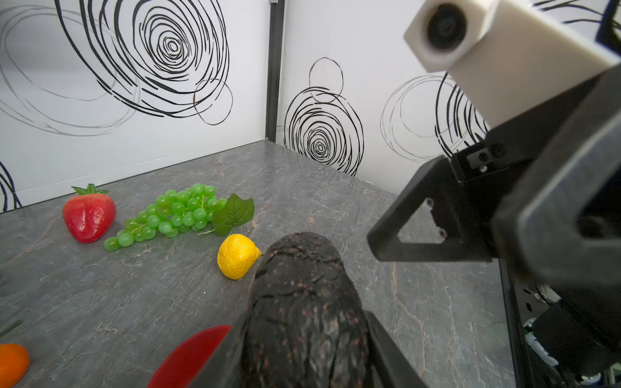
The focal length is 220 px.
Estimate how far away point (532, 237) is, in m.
0.051
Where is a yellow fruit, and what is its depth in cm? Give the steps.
Position in the image: (238, 253)
Opposite edges: (222, 244), (250, 267)
Apparent size = √((250 - 222)² + (267 - 244)²) = 36 px
Real size ≈ 4.9 cm
Distance from the camera = focal length · real size / apparent size = 220 · 4.9 / 36 = 29.9 cm
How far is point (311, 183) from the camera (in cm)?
57.0
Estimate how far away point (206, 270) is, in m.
0.313
